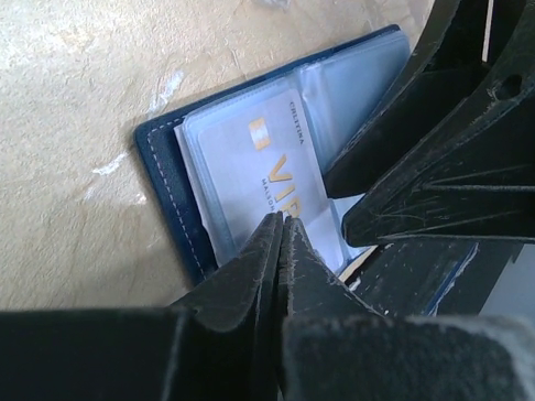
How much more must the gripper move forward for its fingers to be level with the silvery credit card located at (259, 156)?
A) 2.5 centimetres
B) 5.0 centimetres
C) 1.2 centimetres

A

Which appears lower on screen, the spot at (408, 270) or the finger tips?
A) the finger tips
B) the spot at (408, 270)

B

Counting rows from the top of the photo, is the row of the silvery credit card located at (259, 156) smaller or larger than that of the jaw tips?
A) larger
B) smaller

B

